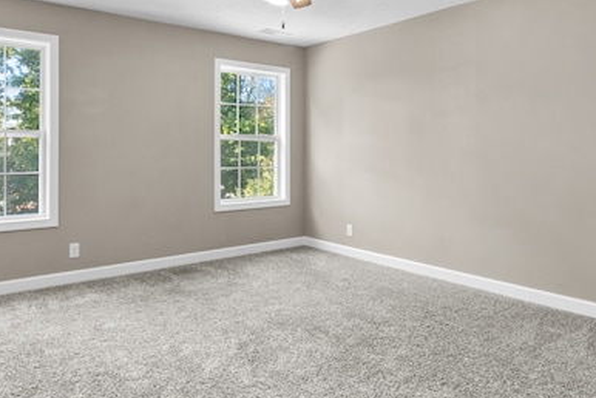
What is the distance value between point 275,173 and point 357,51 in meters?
1.68

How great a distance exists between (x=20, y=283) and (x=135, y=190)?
122 cm

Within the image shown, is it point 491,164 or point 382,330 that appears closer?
point 382,330

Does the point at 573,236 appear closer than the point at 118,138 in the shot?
Yes

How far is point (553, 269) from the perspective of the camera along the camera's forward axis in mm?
3931

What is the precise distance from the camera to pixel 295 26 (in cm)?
494

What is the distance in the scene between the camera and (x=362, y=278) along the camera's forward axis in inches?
184

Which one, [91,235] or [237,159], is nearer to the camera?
[91,235]

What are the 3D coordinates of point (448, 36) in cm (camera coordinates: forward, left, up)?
(445, -133, 145)

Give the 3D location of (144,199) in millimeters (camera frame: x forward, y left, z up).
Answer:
(4726, 1467, -2)

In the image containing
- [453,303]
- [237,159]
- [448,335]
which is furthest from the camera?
[237,159]

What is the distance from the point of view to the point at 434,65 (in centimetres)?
459

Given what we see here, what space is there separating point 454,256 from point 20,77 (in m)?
4.02

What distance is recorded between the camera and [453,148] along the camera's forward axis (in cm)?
451

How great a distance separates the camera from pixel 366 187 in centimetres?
532

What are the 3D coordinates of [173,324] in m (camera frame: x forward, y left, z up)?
(3.39, 0.83, -0.83)

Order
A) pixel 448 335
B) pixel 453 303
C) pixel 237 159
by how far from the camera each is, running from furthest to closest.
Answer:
1. pixel 237 159
2. pixel 453 303
3. pixel 448 335

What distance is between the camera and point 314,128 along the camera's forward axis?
590 cm

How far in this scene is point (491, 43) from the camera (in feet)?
13.6

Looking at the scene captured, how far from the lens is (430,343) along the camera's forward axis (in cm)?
318

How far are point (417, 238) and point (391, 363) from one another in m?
2.16

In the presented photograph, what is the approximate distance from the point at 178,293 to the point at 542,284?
281 centimetres

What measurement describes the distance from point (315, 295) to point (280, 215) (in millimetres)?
1872
